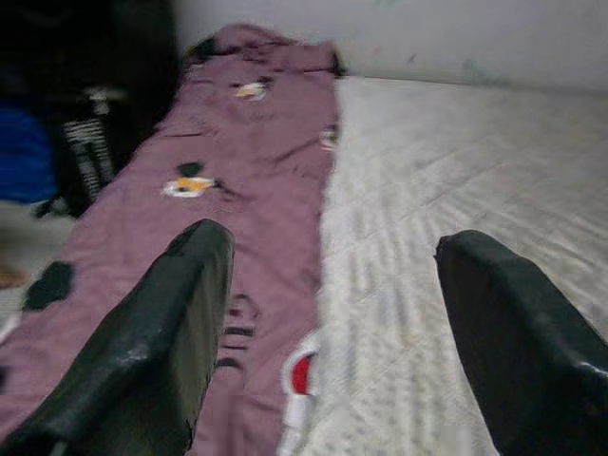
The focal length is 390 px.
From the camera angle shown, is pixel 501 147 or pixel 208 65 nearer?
pixel 501 147

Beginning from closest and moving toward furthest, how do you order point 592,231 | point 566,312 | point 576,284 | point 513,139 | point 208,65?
point 566,312, point 576,284, point 592,231, point 513,139, point 208,65

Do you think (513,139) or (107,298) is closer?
(107,298)

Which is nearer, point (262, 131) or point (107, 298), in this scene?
point (107, 298)

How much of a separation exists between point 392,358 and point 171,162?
0.59 meters

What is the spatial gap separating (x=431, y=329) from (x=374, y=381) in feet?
0.38

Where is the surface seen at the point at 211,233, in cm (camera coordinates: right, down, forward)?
(-2.1, 0.2, 9.0)

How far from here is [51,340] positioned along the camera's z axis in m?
0.47

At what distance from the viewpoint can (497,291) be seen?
0.07 meters

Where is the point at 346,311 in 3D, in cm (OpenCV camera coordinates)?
(6.2, 12.2, 54.8)

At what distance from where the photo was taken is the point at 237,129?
3.009ft

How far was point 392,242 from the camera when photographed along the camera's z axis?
0.66 meters

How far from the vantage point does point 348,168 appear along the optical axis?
33.50 inches

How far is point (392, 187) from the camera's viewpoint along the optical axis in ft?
2.62

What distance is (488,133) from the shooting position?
102.2cm

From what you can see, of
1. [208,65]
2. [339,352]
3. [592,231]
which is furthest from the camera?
[208,65]

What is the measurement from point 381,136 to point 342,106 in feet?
0.66

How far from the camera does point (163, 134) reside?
0.91 meters

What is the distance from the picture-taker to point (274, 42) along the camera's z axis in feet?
4.15

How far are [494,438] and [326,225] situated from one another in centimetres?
61.9

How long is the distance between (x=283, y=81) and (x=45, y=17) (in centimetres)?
59.2

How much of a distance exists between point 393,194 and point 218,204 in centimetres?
34.5

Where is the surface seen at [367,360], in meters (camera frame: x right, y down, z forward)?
(0.082, 0.172, 0.490)
